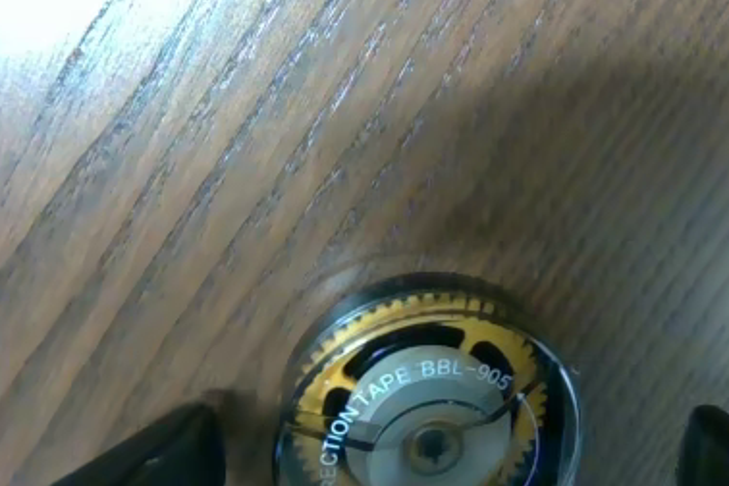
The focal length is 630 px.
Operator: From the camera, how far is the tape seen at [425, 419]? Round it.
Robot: about 10 centimeters
